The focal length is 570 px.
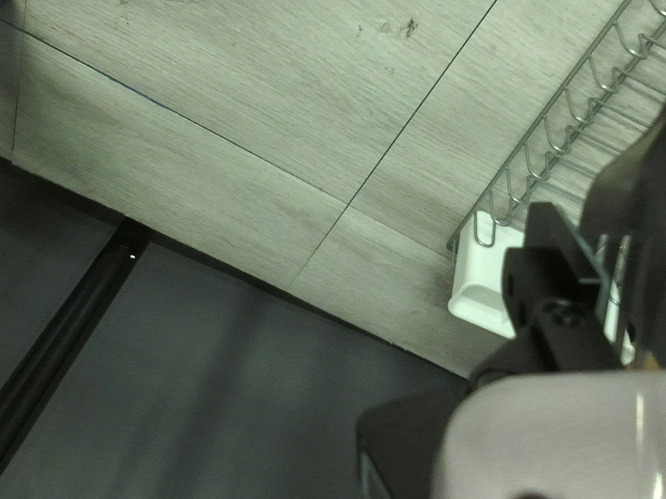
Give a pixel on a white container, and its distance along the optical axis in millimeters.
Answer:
[483, 281], 441 millimeters

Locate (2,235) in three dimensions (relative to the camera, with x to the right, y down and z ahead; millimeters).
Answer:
(-355, -15, 646)

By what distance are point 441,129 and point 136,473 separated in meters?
0.419

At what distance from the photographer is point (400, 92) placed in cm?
45.4

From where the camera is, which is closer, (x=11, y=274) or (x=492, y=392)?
(x=492, y=392)

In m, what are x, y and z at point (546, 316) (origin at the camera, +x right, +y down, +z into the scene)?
(0.043, 0.013, 0.112)

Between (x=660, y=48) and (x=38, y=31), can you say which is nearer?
(x=660, y=48)

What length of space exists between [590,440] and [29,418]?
0.590 meters

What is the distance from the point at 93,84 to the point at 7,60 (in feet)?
0.254

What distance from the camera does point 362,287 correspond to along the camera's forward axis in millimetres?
627

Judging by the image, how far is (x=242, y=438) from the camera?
60.0 cm

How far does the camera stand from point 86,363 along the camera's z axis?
60.3 centimetres

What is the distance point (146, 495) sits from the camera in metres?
0.541

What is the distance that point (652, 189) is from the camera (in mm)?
124

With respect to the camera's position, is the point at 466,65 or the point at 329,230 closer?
the point at 466,65

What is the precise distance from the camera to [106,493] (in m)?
0.533

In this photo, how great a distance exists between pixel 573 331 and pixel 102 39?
18.94 inches

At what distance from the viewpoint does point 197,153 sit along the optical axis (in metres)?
0.546
